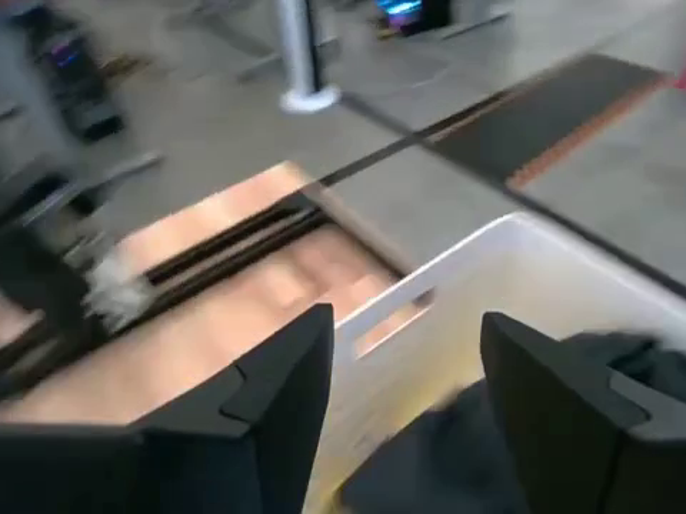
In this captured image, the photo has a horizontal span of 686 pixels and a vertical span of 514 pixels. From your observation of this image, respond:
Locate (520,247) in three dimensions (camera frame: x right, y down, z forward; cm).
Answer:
(16.3, -0.8, 41.6)

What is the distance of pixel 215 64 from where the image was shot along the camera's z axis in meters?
2.960

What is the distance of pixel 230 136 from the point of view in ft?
7.670

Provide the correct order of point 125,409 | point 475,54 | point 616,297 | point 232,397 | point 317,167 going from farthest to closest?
point 475,54 → point 317,167 → point 125,409 → point 616,297 → point 232,397

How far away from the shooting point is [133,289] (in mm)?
635

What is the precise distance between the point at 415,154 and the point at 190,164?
1.038m

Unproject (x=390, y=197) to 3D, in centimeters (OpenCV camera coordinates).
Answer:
(19.9, -24.4, 190.9)

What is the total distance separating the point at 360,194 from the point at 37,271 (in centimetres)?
167.5

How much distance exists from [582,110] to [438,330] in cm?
228.1

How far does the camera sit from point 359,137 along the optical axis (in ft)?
7.339

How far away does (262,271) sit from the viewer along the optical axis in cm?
68.1

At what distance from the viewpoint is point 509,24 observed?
3050mm

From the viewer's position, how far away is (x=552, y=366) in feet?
0.240

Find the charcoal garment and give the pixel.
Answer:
(652, 379)

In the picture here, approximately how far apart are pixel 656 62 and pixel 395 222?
1.990 meters

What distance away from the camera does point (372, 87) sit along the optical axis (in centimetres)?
257.2

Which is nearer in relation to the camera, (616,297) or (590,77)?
(616,297)

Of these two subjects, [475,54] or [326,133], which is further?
[475,54]
